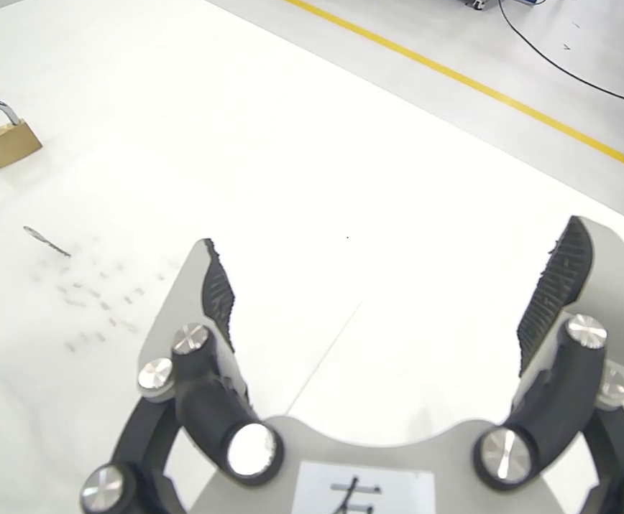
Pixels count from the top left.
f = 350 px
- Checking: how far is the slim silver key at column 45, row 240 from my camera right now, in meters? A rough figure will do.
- Around 0.31 meters.
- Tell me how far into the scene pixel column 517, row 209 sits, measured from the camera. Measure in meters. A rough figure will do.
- About 0.35 meters from the camera.
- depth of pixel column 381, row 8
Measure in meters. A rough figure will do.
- 2.17 meters or so.
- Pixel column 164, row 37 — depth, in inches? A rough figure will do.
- About 19 inches from the camera.
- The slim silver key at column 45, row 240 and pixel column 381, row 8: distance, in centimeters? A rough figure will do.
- I get 264 centimeters.
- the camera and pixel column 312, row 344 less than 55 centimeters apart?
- Yes.
